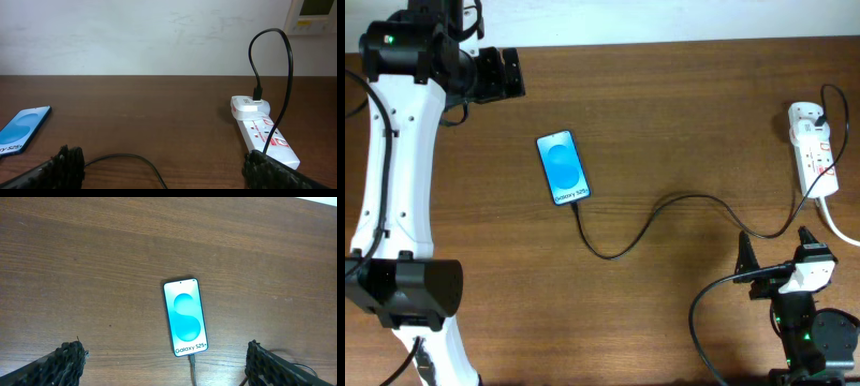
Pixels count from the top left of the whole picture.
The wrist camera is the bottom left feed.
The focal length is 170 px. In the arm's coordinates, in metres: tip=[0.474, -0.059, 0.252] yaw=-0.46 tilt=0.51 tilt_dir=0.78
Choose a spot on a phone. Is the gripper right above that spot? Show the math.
Phone: pixel (186, 319)
Spot straight below the gripper: (145, 310)
Offset right in the picture ~ 0.085 m
Offset up in the picture ~ -0.017 m
Picture right, in the arm's axes = (cos(yaw), sin(yaw)) = (cos(-0.46), sin(-0.46)) = (0.896, -0.444)
Picture up, in the arm's axes = (-sin(yaw), cos(yaw)) = (0.444, 0.896)
Move = offset right * picture right + offset up * picture up = 0.085 * (0.896, -0.444) + (-0.017) * (0.444, 0.896) = (0.069, -0.053) m
Target = tip + move = (0.474, -0.059) + (0.069, -0.053) = (0.543, -0.112) m
Length of the move = sqrt(0.069**2 + (-0.053)**2) = 0.087 m
Lined up (within 0.02 m)? 0.087 >= 0.02, so no
